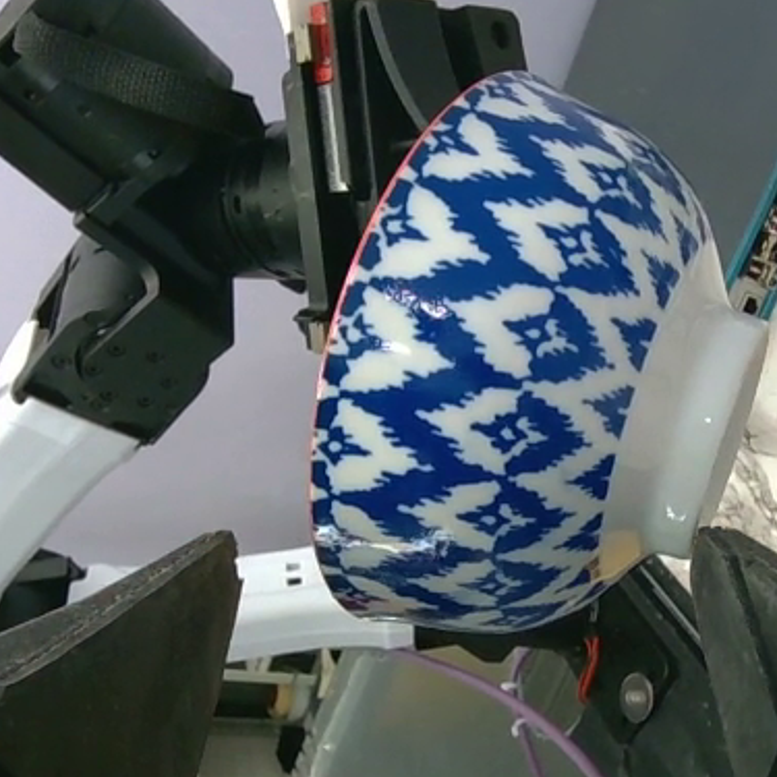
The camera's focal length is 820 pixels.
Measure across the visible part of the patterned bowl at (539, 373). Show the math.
Real size ≈ 9.5 cm
Edge pixels: (456, 629), (618, 124)
Size in pixels = √((618 − 456)² + (629 − 124)²) = 530 px
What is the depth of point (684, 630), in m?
0.499
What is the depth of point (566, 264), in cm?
12.2
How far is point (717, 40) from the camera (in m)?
0.507
